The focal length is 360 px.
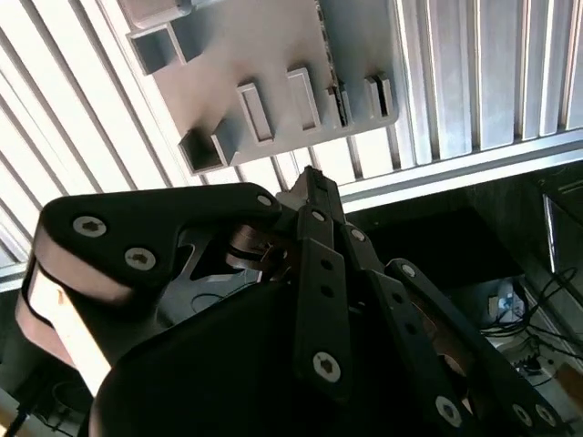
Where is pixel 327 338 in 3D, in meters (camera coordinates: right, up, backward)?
(0.008, -0.025, -0.073)

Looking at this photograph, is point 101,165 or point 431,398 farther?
point 101,165

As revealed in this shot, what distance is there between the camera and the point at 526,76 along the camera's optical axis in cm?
32.1

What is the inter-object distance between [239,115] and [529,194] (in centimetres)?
129.4

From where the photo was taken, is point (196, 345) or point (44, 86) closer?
point (196, 345)

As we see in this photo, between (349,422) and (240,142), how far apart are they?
31.7 centimetres

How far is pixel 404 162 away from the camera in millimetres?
369

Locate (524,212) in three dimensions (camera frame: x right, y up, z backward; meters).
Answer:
(0.856, 0.011, -1.310)

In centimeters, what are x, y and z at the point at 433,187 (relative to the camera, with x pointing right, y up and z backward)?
(15.1, 3.0, -38.2)

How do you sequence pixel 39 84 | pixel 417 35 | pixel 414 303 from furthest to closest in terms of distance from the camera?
pixel 39 84, pixel 417 35, pixel 414 303

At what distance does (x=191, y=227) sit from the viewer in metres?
0.09

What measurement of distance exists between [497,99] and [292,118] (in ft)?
0.63

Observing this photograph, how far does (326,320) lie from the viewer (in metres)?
0.08

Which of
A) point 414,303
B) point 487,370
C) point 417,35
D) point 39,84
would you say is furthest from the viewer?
point 39,84

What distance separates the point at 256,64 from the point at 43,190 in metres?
0.28

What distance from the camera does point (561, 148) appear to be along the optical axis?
35.6 centimetres

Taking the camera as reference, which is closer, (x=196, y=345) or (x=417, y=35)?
(x=196, y=345)

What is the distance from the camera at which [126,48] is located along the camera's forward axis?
31.9 centimetres

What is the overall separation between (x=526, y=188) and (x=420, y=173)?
1128 mm

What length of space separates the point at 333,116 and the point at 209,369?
11.37 inches

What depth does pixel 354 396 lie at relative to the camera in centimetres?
7.0

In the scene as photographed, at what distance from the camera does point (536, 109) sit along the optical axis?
337mm

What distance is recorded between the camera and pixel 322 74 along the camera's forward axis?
319 millimetres
